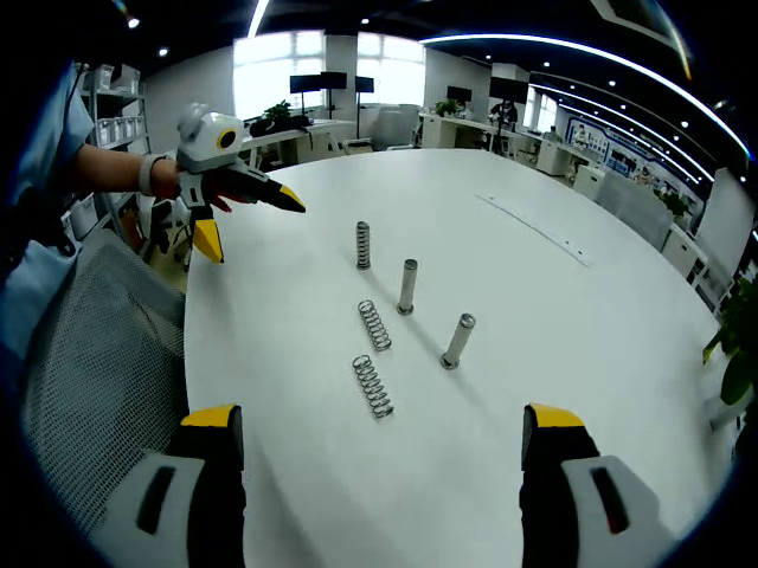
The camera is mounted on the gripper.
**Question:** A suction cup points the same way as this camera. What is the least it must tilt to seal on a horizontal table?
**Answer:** 48°

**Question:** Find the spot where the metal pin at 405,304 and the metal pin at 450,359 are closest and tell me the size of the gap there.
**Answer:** 60 millimeters

